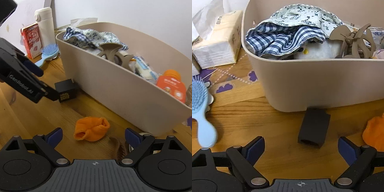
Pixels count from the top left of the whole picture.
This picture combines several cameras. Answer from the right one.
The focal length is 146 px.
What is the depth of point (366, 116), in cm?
21.3
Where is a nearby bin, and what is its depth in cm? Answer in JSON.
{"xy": [341, 85], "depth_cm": 14.5}
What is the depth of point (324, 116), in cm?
17.8
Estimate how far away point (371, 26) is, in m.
0.284
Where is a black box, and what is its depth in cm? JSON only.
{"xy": [314, 127], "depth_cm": 17.1}
